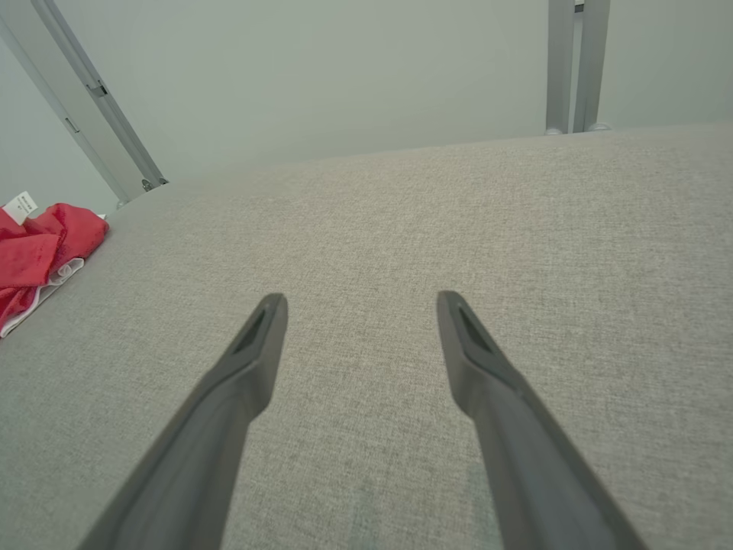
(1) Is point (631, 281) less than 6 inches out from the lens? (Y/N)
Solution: N
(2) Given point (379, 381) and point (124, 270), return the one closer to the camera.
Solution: point (379, 381)
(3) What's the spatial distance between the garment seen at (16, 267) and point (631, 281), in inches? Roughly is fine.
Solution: about 21 inches
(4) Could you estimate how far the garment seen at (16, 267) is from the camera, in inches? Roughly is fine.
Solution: about 14 inches
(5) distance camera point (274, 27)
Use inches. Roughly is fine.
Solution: about 26 inches
